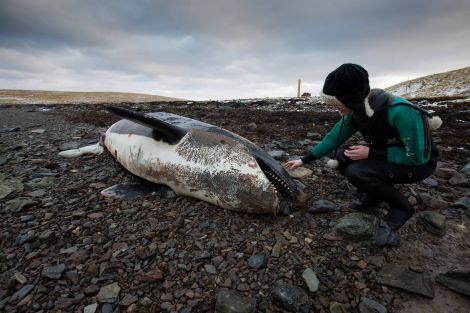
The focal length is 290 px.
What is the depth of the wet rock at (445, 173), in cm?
407.2
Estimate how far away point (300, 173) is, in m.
4.10
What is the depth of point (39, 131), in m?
6.85
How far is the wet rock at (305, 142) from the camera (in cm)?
597.9
